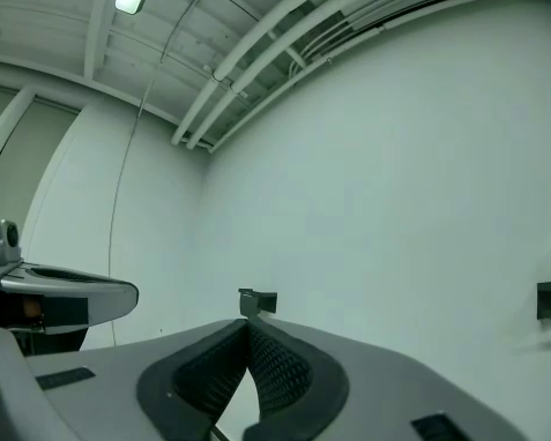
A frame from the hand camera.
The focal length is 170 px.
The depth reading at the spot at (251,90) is 1551 millimetres.
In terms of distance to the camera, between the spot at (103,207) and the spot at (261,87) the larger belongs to the spot at (261,87).
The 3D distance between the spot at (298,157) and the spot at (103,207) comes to 1571 millimetres.
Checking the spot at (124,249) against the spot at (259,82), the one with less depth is the spot at (124,249).
